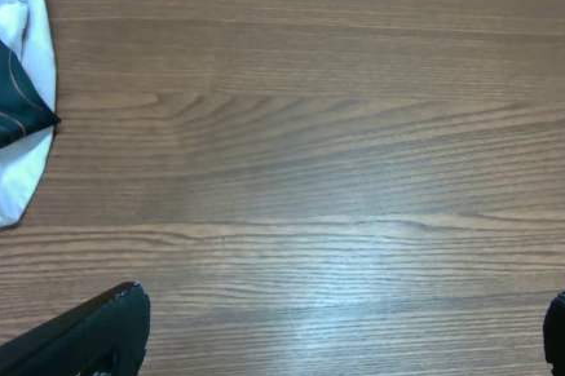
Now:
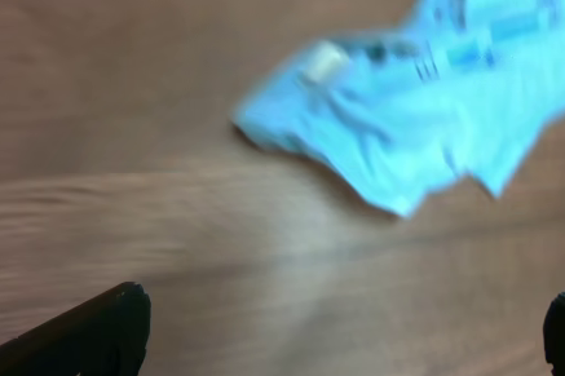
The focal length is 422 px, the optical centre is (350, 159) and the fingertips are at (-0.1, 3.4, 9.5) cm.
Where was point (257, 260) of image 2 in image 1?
[314, 305]
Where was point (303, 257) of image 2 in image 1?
[353, 306]
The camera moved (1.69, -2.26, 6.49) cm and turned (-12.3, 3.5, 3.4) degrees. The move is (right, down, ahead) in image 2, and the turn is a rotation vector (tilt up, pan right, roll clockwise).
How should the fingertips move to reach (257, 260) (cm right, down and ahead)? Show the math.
Same point in image 1: (314, 305)
Lens distortion: small
With the camera's turn undone = (314, 305) rotated by (12.3, -3.5, -3.4) degrees = (296, 212)
Disparity in y = 212 - 260 = -48 px
Pixels from centre = 212 - 159 = 53 px
Depth = (focal length * move down - pixels from centre * move ahead) / disparity = (422 * (-2.26) - 53 * 6.49) / (-48) = (-953.72 - 343.97) / (-48) = -1297.69 / (-48) = 27.0 cm
Right of the camera = (x - centre x) * depth / focal length = (257 - 350) * 27.0 / 422 = -6.0 cm
Down from the camera = (y - centre y) * depth / focal length = (260 - 159) * 27.0 / 422 = 6.5 cm
Offset = (right, down, depth) - fingertips = (-6.0, 6.5, 27.0) - (-0.1, 3.4, 9.5) = (-5.9, 3.1, 17.5) cm
If I closed now, would that point be between the fingertips? no
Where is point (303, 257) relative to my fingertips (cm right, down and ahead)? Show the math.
Same point in image 1: (353, 306)
Lens distortion: small
With the camera's turn undone = (353, 306) rotated by (12.3, -3.5, -3.4) degrees = (333, 211)
Disparity in y = 211 - 257 = -46 px
Pixels from centre = 211 - 159 = 52 px
Depth = (focal length * move down - pixels from centre * move ahead) / disparity = (422 * (-2.26) - 52 * 6.49) / (-46) = (-953.72 - 337.48) / (-46) = -1291.2 / (-46) = 28.1 cm
Right of the camera = (x - centre x) * depth / focal length = (303 - 350) * 28.1 / 422 = -3.1 cm
Down from the camera = (y - centre y) * depth / focal length = (257 - 159) * 28.1 / 422 = 6.5 cm
Offset = (right, down, depth) - fingertips = (-3.1, 6.5, 28.1) - (-0.1, 3.4, 9.5) = (-3.0, 3.1, 18.6) cm
If I closed now, would that point be between the fingertips? no
